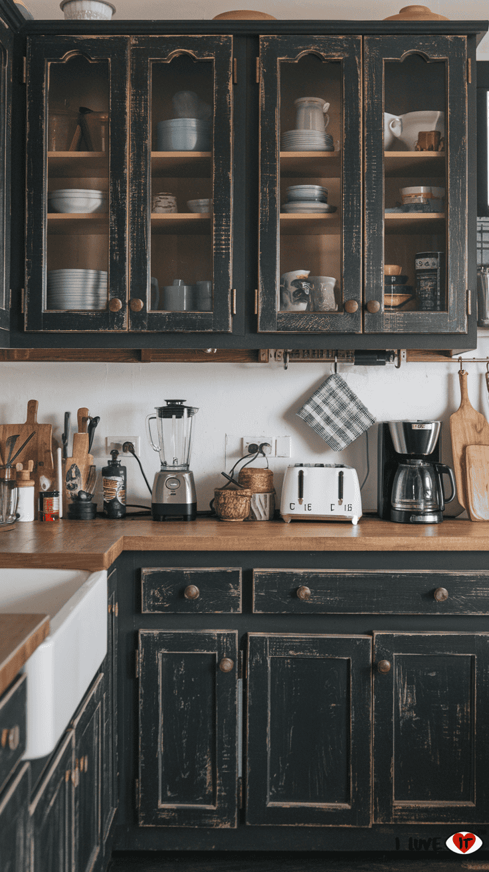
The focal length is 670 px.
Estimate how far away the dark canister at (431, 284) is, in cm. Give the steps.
Opposite edges: (430, 251), (430, 310)
Physical size ≈ 18.5 cm
Size in the image = 310 − 251 = 59 px
Distance from the camera = focal length × physical size ÷ size in the image = 670 × 18.5 ÷ 59 = 210.1 cm
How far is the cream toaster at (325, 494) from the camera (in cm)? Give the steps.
Opposite edges: (281, 494), (360, 494)
Physical size ≈ 25.4 cm
Size in the image = 360 − 281 = 79 px
Distance from the camera = focal length × physical size ÷ size in the image = 670 × 25.4 ÷ 79 = 215.4 cm
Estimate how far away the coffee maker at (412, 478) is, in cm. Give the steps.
Opposite edges: (416, 422), (417, 523)
Physical size ≈ 33.3 cm
Size in the image = √((417 − 416)² + (523 − 422)²) = 101 px
Distance from the camera = focal length × physical size ÷ size in the image = 670 × 33.3 ÷ 101 = 220.9 cm
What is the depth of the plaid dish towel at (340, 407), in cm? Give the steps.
Opposite edges: (317, 389), (361, 434)
Physical size ≈ 22.8 cm
Size in the image = √((361 − 317)² + (434 − 389)²) = 63 px
Distance from the camera = focal length × physical size ÷ size in the image = 670 × 22.8 ÷ 63 = 242.5 cm
